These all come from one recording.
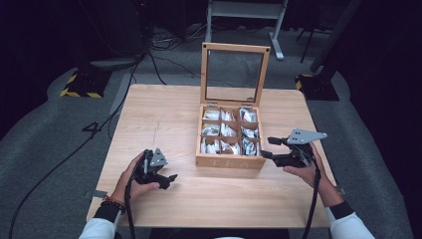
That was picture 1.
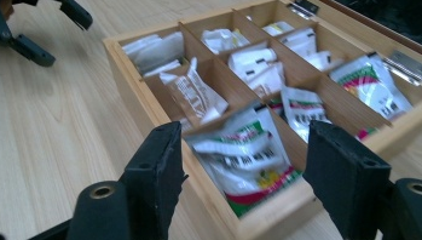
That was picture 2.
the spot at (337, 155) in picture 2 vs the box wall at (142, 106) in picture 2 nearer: spot at (337, 155) in picture 2
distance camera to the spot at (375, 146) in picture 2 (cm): 17.6
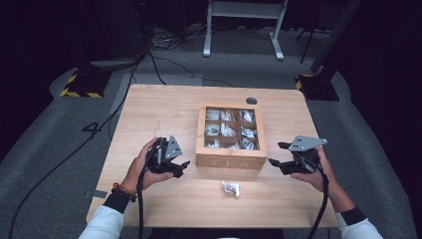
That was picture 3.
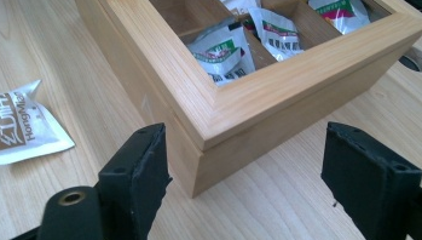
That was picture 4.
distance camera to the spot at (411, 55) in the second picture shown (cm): 23.5
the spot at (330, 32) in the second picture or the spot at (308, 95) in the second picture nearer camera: spot at (308, 95) in the second picture
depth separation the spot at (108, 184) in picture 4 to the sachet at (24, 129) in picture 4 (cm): 12.6
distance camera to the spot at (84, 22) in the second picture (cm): 35.5
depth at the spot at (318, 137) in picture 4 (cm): 23.9
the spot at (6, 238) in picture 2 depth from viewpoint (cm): 21.0
